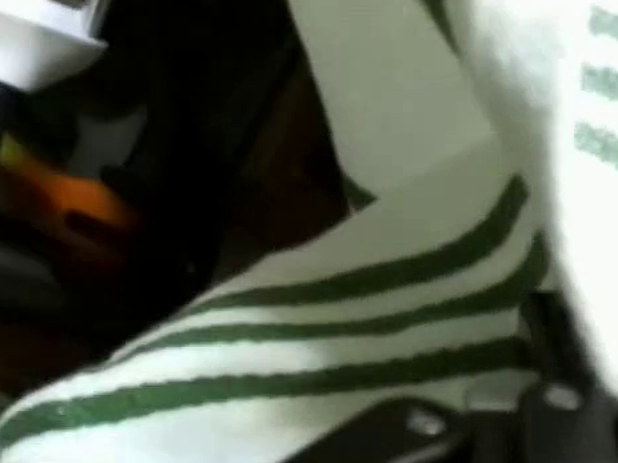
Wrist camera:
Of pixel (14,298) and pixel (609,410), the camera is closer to pixel (609,410).
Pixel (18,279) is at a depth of three hundred thirty-three millimetres.
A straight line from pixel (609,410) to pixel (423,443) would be twenty-nine millimetres long.
